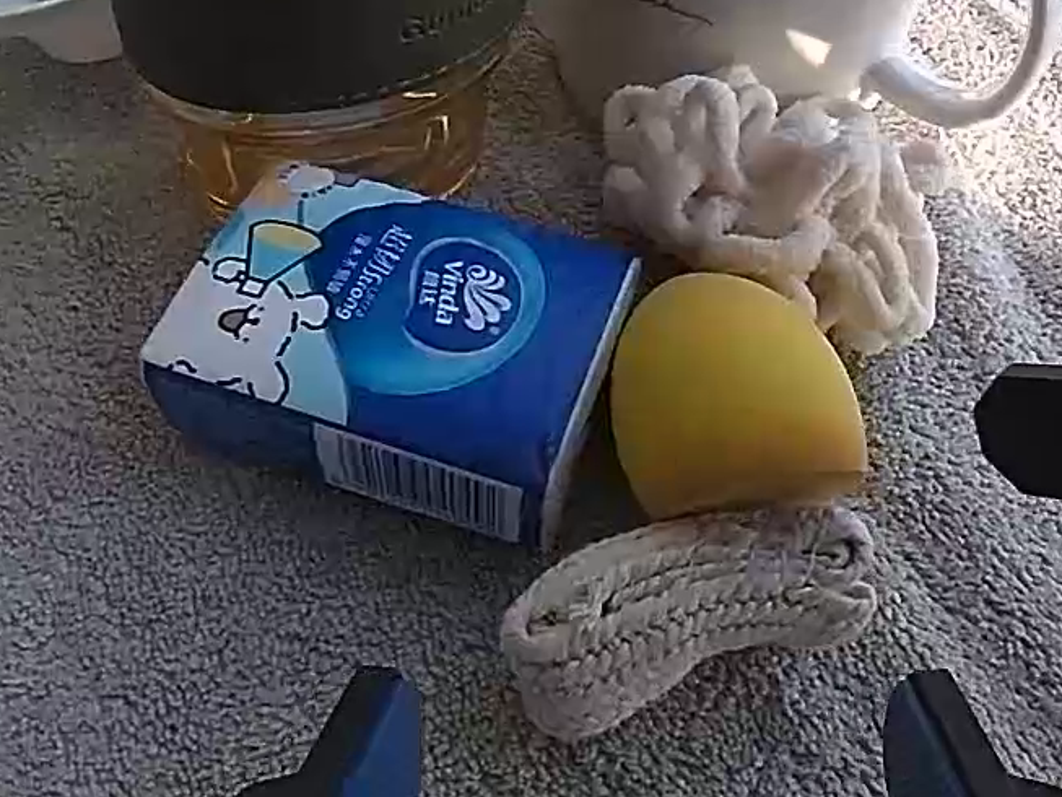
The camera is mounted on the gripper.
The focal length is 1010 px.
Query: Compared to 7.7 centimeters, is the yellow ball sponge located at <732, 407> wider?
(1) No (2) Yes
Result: 1
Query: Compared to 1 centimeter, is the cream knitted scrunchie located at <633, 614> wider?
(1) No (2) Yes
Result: 2
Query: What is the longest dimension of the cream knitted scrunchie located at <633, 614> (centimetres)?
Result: 6 centimeters
